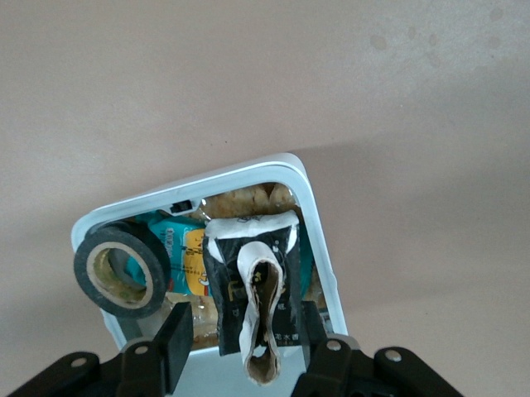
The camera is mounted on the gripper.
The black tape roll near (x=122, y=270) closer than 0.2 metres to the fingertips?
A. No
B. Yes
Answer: B
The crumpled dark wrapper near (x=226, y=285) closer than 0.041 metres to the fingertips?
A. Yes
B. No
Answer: A
